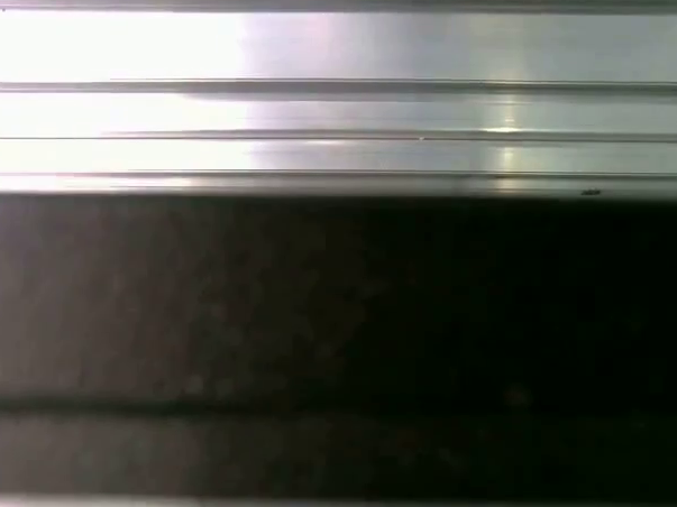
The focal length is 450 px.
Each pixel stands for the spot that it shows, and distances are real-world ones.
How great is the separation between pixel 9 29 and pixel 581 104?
256mm

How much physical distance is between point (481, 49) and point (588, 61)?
48mm

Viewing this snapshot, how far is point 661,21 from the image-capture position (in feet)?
0.635

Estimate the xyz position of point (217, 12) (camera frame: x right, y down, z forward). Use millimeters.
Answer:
(-53, -105, 194)

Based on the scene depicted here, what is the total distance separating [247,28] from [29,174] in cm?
11.9

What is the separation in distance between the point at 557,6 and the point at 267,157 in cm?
14.4

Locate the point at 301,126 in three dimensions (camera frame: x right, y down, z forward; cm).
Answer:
(-1.7, -5.7, 20.1)

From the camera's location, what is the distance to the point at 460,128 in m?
0.200

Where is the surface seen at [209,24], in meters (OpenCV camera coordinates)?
(-0.057, -0.101, 0.194)

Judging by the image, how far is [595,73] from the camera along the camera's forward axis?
0.643 feet

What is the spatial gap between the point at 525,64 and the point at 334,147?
0.093 meters

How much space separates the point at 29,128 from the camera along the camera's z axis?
0.200 metres

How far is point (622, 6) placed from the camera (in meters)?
0.193

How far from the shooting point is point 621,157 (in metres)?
0.201

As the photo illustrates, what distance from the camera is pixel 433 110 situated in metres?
0.199

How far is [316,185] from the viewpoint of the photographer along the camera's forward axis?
20.2 centimetres

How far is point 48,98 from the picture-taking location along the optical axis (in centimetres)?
19.8
